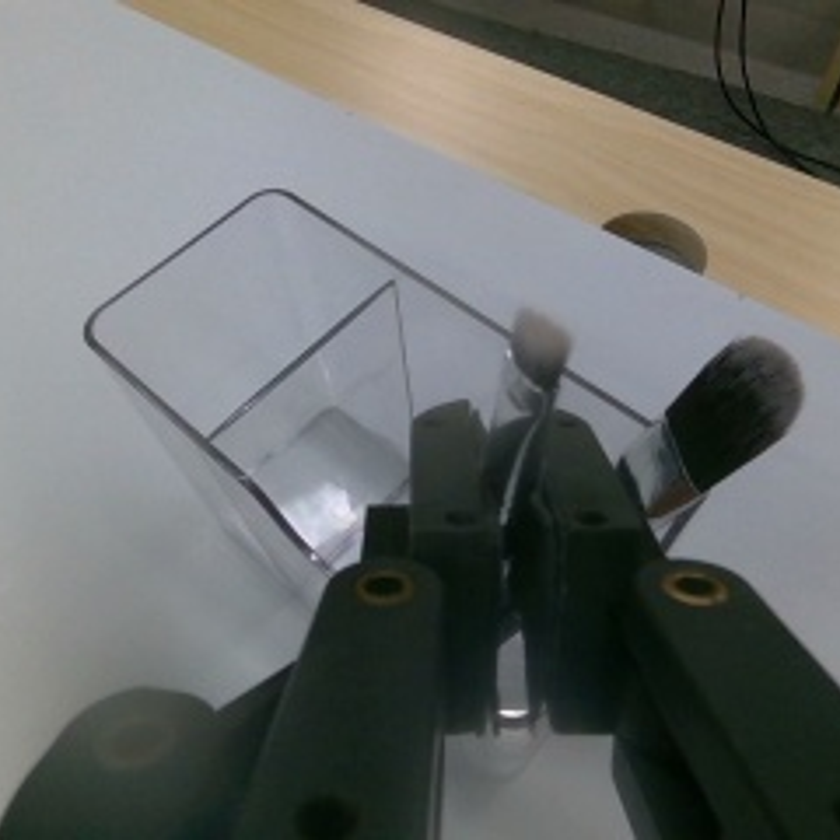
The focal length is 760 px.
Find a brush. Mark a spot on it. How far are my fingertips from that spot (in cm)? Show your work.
Where the fingertips would meet: pixel (485, 476), depth ≈ 11.2 cm
Brush: pixel (733, 411), depth ≈ 12.5 cm
Ahead = object depth - fingertip depth = 12.5 - 11.2 = 1.3 cm
Right of the fingertips ≈ 4.2 cm
Down from the fingertips ≈ -1.0 cm
Straight-line distance = √(ahead² + right² + down²) = √(1.3² + 4.2² + (-1.0)²) = 4.5 cm
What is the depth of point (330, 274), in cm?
19.8
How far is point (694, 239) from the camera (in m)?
0.334
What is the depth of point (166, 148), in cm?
35.5
